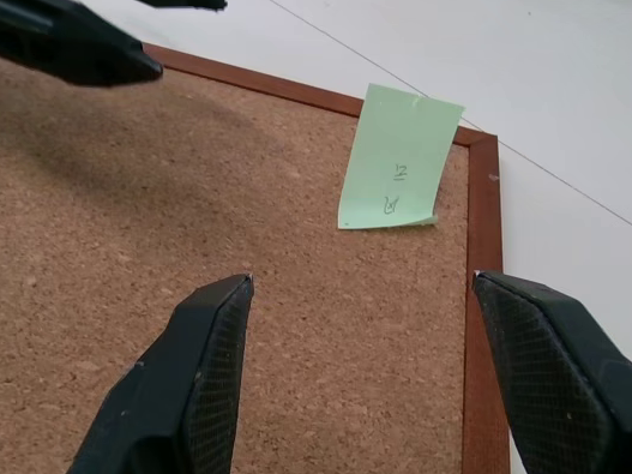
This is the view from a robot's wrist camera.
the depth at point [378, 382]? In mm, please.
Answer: About 181 mm.
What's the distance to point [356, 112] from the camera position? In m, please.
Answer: It's about 0.285 m away.
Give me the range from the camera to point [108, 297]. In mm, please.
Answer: Looks like 185 mm.
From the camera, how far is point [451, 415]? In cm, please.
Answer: I'd estimate 17.7 cm.
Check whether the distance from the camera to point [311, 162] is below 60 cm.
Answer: yes
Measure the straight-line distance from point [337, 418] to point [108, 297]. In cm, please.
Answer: It's about 10.0 cm.
